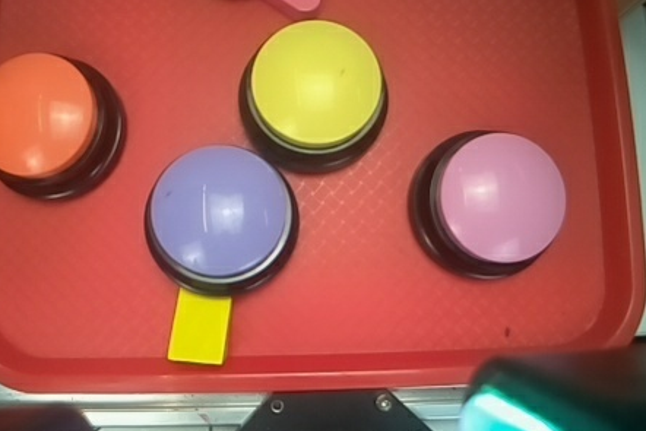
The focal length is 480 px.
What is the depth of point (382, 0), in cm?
30.0
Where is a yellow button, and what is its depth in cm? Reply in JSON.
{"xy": [316, 85], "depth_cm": 25.8}
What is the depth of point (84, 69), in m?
0.268
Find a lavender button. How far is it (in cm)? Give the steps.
Position in the image: (218, 214)
Edges: (146, 220), (295, 220)
Apparent size = 295 - 146 = 149 px
Real size ≈ 8.0 cm
Distance = focal length * real size / apparent size = 480 * 8.0 / 149 = 25.8 cm
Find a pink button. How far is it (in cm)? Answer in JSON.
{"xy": [499, 197], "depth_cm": 25.6}
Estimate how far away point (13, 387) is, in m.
0.268
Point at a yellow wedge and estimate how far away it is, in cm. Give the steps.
Position in the image: (200, 329)
Edges: (195, 362), (207, 296)
Apparent size = sqrt((207 - 195)^2 + (362 - 296)^2) = 67 px
Real size ≈ 3.7 cm
Distance = focal length * real size / apparent size = 480 * 3.7 / 67 = 26.5 cm
